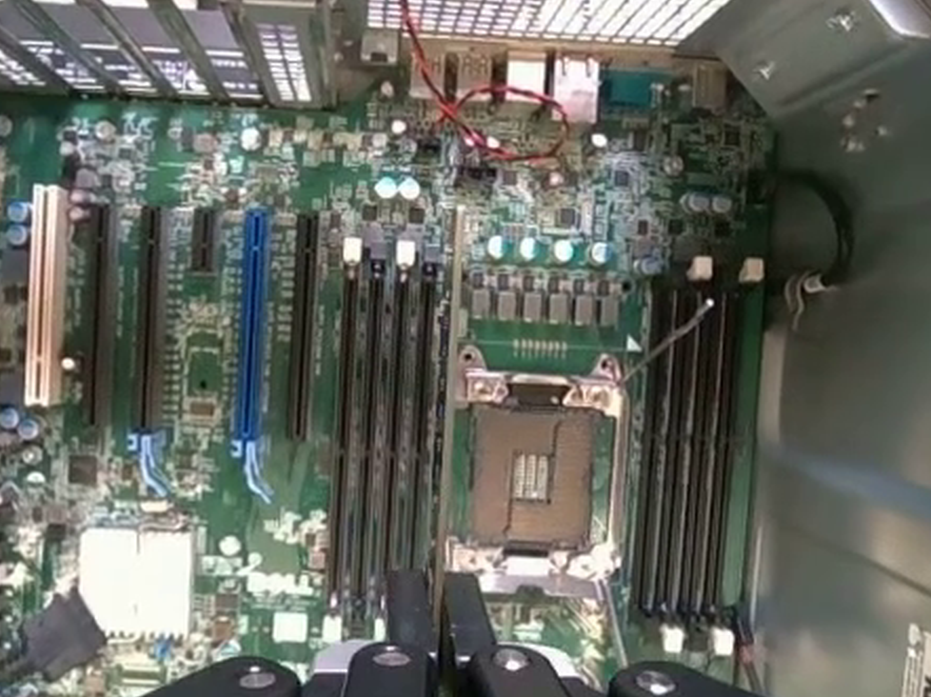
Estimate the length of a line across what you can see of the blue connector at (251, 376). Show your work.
Physical size: about 10.8 cm
Endpoints: (251, 209), (251, 489)
Apparent size = 489 - 209 = 280 px
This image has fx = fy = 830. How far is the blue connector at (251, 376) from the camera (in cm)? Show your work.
Depth = focal length * physical size / apparent size = 830 * 10.8 / 280 = 32.0 cm
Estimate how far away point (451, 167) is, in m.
0.329
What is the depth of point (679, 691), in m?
0.099
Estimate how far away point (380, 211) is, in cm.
33.0
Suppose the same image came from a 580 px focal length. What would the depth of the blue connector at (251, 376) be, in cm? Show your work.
Depth = focal length * physical size / apparent size = 580 * 10.8 / 280 = 22.4 cm
